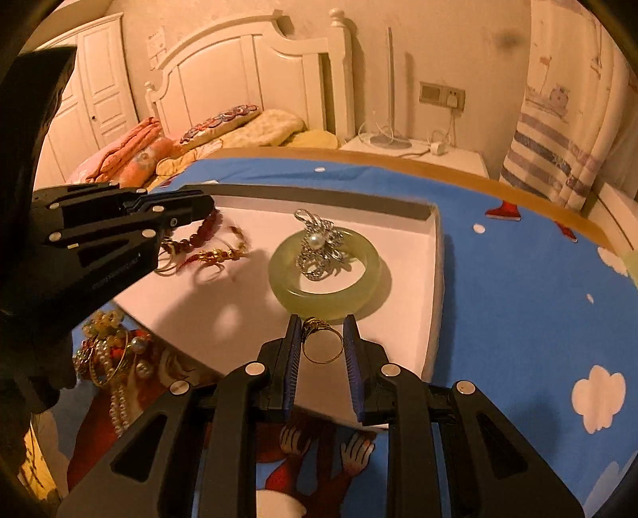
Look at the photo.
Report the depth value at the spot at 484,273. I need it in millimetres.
About 167 millimetres.
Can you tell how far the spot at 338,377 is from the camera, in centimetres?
It's 12.7 centimetres away.
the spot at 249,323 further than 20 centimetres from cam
nope
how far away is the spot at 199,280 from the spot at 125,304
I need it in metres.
It's about 0.086 metres.
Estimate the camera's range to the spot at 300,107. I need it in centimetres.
Around 92.6 centimetres.
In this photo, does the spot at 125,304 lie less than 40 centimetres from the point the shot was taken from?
yep
